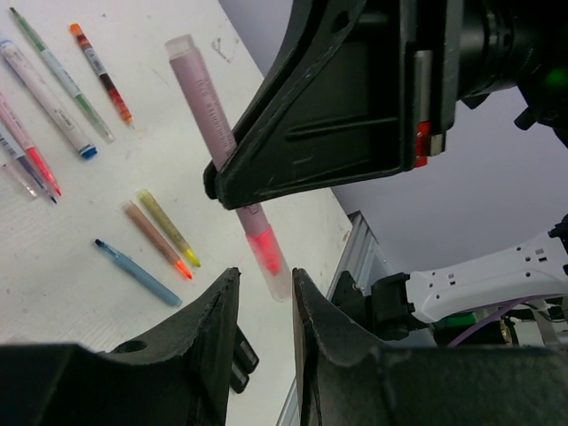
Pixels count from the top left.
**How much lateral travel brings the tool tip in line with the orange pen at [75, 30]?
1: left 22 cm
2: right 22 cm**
1

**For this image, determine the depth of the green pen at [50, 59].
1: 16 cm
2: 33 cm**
2

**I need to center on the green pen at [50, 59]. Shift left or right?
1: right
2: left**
2

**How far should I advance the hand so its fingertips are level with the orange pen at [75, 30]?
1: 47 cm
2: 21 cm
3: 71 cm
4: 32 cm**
4

